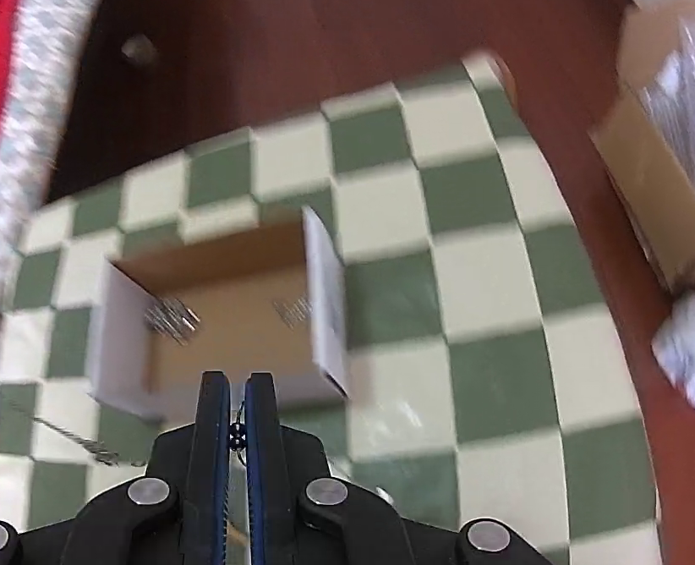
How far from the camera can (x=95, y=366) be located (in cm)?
34.4

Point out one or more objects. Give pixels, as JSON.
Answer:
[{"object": "silver chain", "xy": [69, 434]}]

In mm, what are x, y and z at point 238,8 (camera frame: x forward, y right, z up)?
(1324, -282, 785)

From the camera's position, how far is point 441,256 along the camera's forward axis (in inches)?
15.57

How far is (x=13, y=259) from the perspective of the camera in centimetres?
54.7

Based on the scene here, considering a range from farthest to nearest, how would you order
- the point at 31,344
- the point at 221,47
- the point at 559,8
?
1. the point at 221,47
2. the point at 559,8
3. the point at 31,344

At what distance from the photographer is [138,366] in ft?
1.303

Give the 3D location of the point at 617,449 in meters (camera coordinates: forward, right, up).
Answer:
(0.307, 0.188, -0.111)

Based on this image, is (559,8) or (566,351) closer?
(566,351)

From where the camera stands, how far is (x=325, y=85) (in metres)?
1.100

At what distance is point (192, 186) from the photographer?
19.06 inches

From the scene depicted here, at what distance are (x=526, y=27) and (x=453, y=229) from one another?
0.905 metres

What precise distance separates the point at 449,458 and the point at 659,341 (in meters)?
0.548

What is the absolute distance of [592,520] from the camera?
0.958ft

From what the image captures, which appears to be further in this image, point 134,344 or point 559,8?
point 559,8

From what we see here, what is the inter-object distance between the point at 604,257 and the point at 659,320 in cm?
14.5

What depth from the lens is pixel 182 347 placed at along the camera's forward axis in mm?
411

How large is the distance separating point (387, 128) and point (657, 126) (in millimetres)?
482
